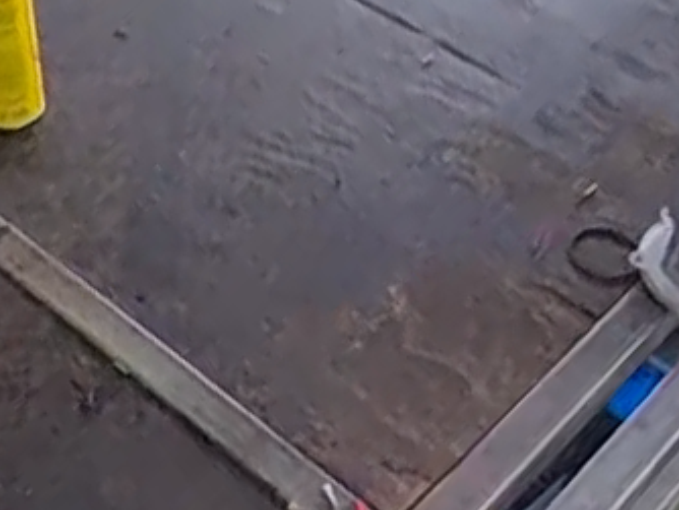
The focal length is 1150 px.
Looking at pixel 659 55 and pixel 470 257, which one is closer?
pixel 470 257

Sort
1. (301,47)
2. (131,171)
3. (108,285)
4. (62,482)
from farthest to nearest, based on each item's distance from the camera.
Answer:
(301,47), (131,171), (108,285), (62,482)

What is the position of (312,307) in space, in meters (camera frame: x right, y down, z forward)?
(-0.022, 0.042, 0.917)

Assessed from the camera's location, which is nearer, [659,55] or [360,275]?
[360,275]

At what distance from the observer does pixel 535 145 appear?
3.657 feet

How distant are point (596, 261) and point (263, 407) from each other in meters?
0.329

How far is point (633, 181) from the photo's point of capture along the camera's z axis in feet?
3.488

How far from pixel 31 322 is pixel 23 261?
0.222 ft

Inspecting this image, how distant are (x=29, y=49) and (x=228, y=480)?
44.8 cm

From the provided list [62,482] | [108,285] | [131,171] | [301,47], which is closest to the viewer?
[62,482]

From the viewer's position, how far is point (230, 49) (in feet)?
3.841

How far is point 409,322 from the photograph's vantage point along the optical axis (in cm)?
91.2

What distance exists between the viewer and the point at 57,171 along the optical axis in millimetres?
1014

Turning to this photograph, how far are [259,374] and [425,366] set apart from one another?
5.06 inches

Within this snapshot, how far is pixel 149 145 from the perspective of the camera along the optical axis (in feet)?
3.456

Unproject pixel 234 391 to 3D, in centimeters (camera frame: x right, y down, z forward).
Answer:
(-7.8, 10.1, 84.6)

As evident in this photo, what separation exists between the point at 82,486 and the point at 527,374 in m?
0.347

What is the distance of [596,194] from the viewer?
41.18 inches

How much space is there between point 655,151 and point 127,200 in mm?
493

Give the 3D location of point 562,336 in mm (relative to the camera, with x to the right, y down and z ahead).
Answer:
(177, 65, 924)

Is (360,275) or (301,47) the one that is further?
(301,47)

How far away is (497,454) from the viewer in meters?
0.843

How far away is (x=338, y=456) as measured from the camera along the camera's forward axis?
2.671ft
